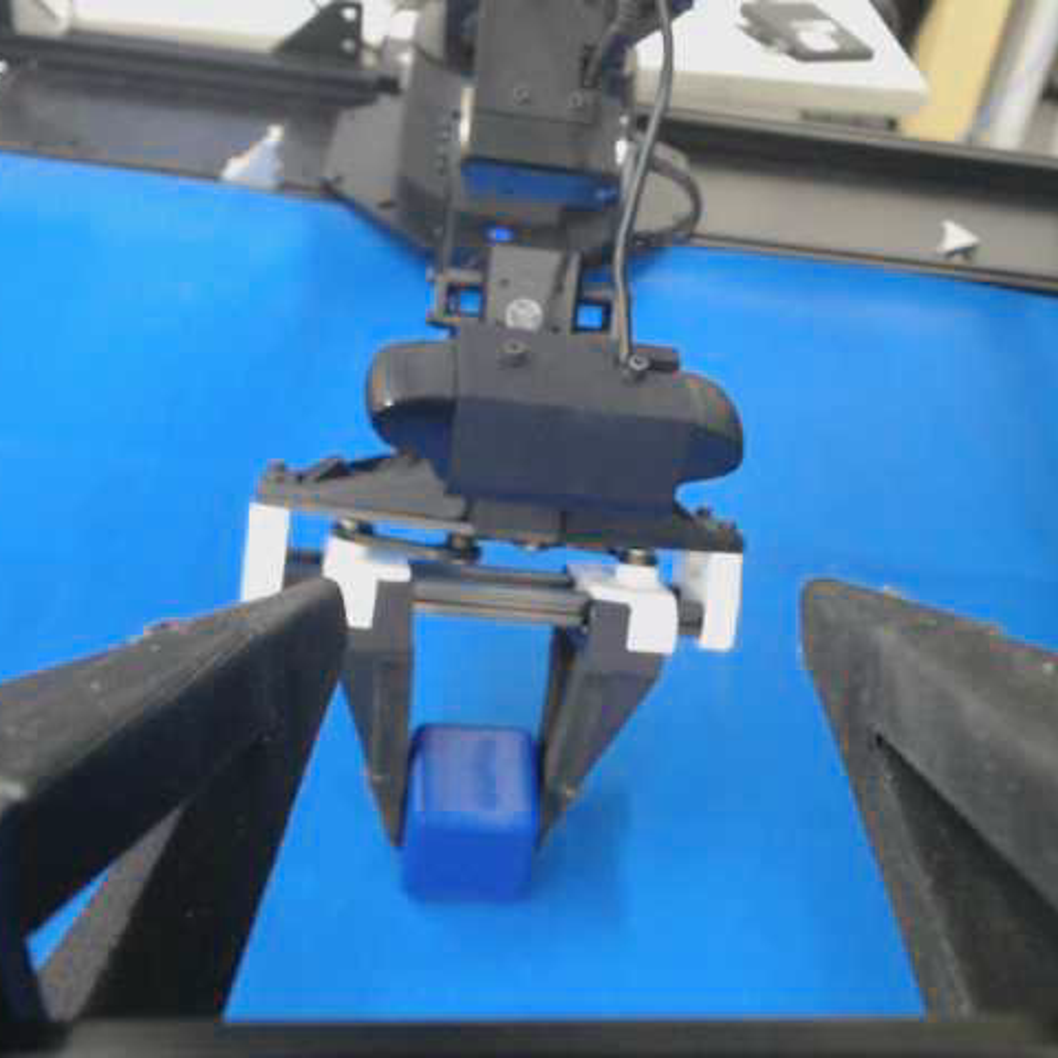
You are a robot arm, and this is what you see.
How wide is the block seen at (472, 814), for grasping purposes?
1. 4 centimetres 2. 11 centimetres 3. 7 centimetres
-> 1
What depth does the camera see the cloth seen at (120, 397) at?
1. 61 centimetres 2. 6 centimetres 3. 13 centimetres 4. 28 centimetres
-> 1
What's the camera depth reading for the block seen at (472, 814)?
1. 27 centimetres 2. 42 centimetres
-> 2
